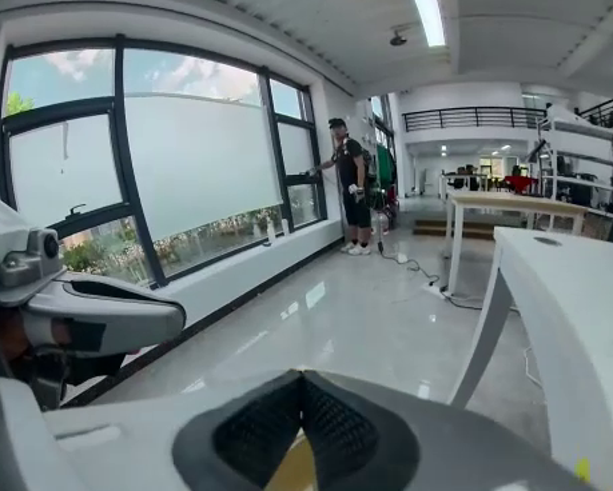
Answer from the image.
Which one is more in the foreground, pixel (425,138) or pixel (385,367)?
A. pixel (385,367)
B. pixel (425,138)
A
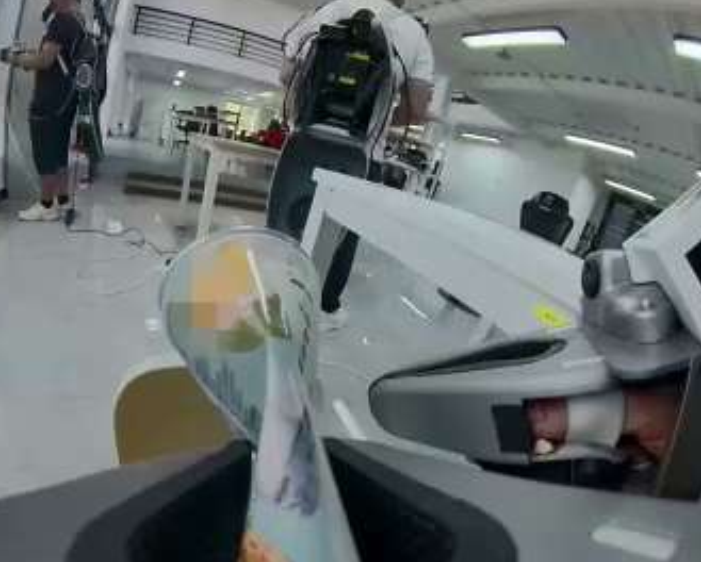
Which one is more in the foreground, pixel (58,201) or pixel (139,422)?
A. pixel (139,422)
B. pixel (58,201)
A
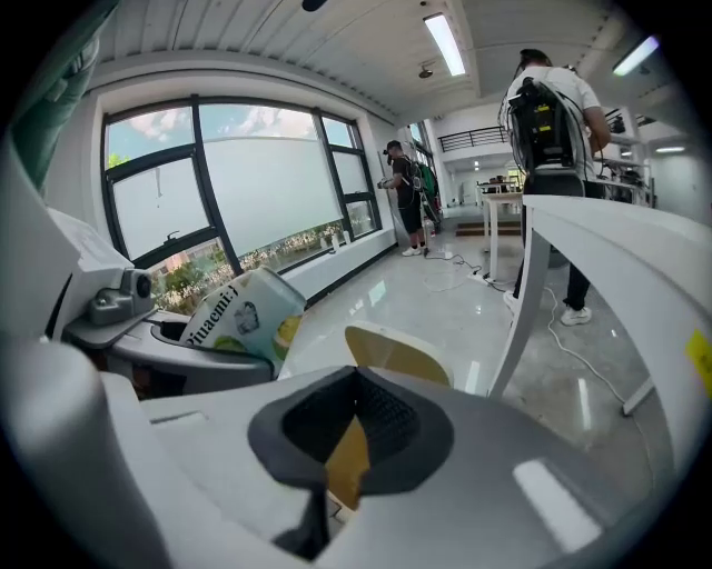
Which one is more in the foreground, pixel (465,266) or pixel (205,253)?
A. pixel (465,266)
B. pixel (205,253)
B
